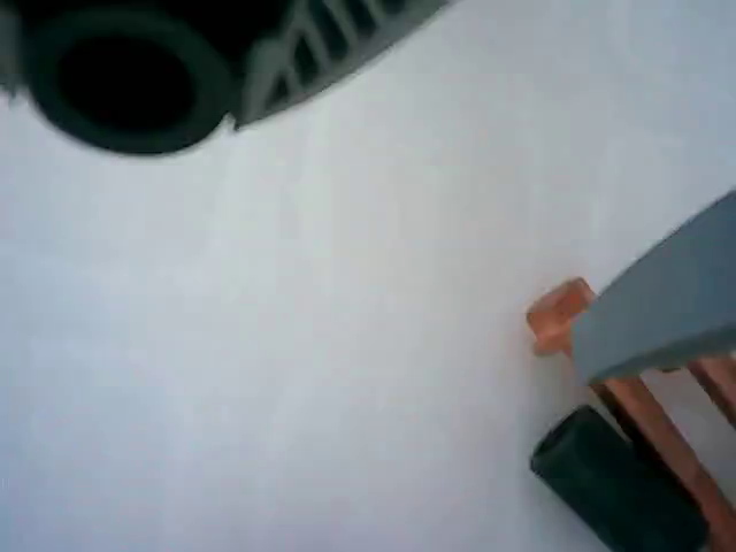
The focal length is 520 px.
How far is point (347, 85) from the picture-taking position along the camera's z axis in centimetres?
23.4

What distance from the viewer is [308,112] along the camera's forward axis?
0.237 meters

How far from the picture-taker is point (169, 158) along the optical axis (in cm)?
24.5

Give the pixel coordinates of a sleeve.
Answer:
(115, 81)

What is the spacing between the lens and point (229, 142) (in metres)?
0.242
